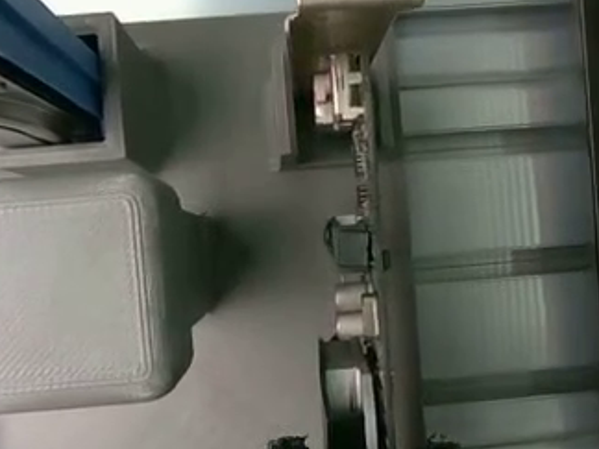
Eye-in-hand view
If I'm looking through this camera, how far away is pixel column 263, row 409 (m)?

0.227 meters

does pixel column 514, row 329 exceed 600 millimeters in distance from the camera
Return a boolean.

False

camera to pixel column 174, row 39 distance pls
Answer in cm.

22.9 centimeters

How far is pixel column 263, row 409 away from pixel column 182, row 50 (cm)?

11.5 centimeters

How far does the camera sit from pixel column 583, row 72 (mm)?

221 millimeters

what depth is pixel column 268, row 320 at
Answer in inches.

9.0 inches

